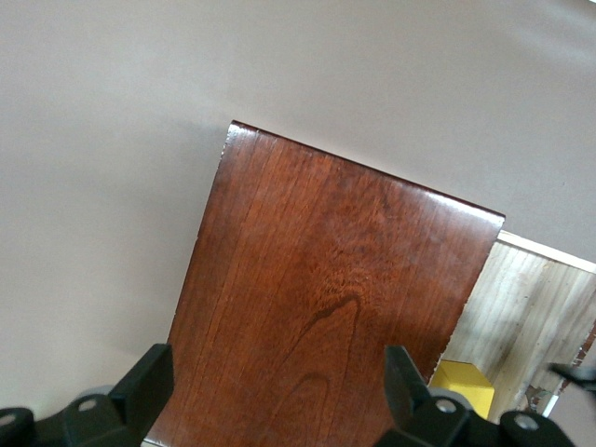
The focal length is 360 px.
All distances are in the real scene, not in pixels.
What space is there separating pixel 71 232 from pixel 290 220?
42.9 centimetres

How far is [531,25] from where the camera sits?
479 mm

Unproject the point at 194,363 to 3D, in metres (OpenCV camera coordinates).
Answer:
(-0.107, 0.136, 0.360)

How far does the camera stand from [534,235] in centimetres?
52.5

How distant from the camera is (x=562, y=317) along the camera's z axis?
1.265 feet

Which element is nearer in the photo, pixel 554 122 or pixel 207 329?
pixel 207 329

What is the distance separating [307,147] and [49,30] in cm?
47.2

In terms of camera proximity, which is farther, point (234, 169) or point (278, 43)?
point (278, 43)

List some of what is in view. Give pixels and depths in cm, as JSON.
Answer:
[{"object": "block", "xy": [463, 384], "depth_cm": 39.3}]

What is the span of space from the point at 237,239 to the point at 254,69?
0.29 m

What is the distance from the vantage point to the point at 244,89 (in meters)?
0.52

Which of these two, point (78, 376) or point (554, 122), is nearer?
point (554, 122)

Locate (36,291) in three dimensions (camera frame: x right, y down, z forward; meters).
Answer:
(-0.437, 0.106, 0.591)

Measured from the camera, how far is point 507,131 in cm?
50.4

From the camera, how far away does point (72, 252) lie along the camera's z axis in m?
0.57

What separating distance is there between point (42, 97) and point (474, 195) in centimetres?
65.6

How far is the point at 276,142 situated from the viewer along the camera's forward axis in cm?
31.9

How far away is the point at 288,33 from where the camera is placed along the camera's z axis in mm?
500
